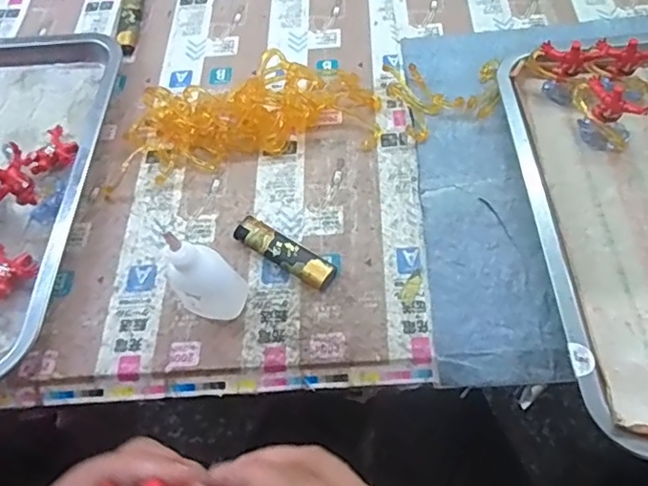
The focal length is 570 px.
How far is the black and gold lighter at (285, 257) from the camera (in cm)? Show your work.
Opposite edges: (238, 224), (331, 281)
Real size: about 7.7 cm
Apparent size = sqrt((331 - 238)^2 + (281 - 224)^2) = 109 px
Distance from the camera = focal length * real size / apparent size = 570 * 7.7 / 109 = 40.3 cm
